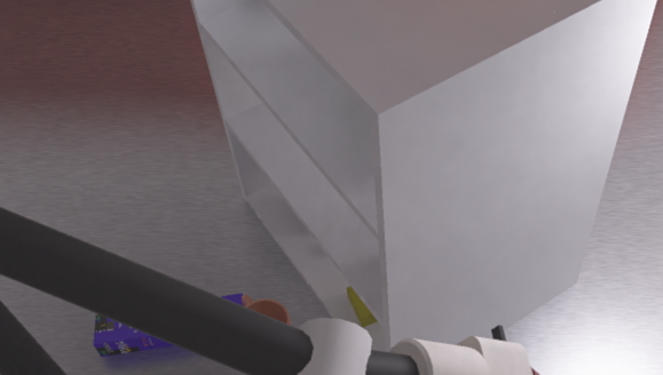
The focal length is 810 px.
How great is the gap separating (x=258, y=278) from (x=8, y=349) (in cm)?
45.9

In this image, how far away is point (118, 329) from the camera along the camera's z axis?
110.7 centimetres

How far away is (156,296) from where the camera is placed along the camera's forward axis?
0.585 m

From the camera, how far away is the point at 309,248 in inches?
47.04

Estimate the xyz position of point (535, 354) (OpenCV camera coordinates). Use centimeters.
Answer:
(27.2, 22.4, 106.9)

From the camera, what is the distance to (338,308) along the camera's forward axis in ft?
3.697

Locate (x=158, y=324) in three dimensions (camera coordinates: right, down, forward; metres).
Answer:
(-0.124, 0.098, 0.585)

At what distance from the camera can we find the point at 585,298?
1116 millimetres

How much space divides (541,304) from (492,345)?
457 millimetres

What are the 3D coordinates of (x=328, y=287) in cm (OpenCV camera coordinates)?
(-0.5, 14.3, 115.0)

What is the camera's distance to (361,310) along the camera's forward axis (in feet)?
3.582

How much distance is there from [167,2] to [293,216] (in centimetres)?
62.2

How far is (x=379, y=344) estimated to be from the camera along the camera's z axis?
1.086 m

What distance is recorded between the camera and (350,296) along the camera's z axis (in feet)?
3.633

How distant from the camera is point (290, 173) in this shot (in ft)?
3.479

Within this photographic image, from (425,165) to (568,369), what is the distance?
0.484m
